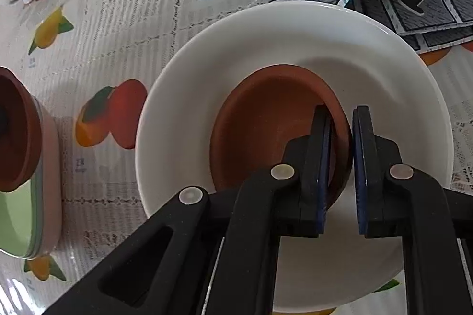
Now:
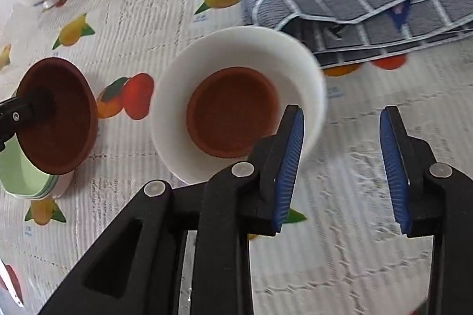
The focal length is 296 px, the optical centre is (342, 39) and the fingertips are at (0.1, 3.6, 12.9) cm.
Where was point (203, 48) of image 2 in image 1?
[219, 37]
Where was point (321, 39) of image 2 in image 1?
[396, 17]
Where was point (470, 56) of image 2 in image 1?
out of view
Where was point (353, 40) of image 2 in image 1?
[441, 16]
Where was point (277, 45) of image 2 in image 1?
[341, 32]
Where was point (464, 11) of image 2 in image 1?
out of view
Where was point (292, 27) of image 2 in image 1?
[353, 0]
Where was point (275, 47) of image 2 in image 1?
[339, 35]
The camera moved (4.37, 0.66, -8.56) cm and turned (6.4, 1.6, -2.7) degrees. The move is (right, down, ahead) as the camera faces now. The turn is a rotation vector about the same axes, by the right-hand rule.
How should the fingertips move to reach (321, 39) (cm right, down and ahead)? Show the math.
In image 1: (396, 17)
Lens distortion: small
Without the rotation = (396, 17) rotated by (-6.4, -1.6, 2.7) degrees = (388, 52)
Parallax in x = 388 − 321 = 67 px
Pixels from centre = 388 − 342 = 46 px
Depth = (focal length × move right − pixels from centre × move ahead) / parallax = (296 × 4.37 − 46 × (-8.56)) / 67 = (1293.52 − (-393.76)) / 67 = 1687.28 / 67 = 25.2 cm
Right of the camera = (x − centre x) × depth / focal length = (321 − 342) × 25.2 / 296 = -1.8 cm
Down from the camera = (y − centre y) × depth / focal length = (39 − 39) × 25.2 / 296 = 0.0 cm
Offset = (right, down, depth) − fingertips = (-1.8, 0.0, 25.2) − (0.1, 3.6, 12.9) = (-1.9, -3.6, 12.3) cm
Between the fingers? no
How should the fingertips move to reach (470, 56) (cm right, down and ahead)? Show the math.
In image 1: out of view, so can't triangulate
Depth ≈ 26.6 cm
Right of the camera ≈ 12.3 cm
Down from the camera ≈ 1.6 cm
Offset = (right, down, depth) − fingertips = (12.3, 1.6, 26.6) − (0.1, 3.6, 12.9) = (12.2, -2.0, 13.7) cm
Between the fingers? no
